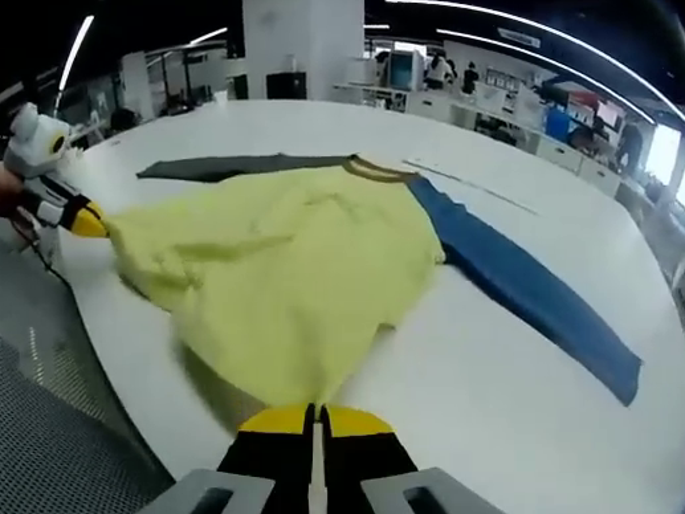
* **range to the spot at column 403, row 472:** 0.058 meters
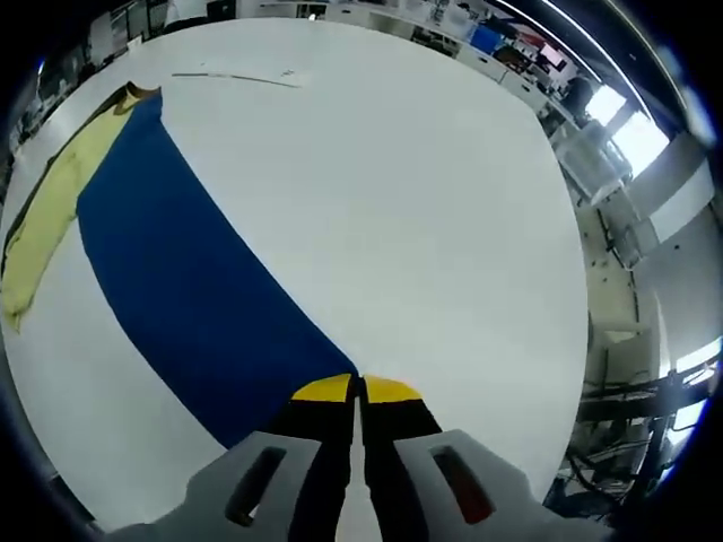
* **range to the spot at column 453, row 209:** 0.188 meters
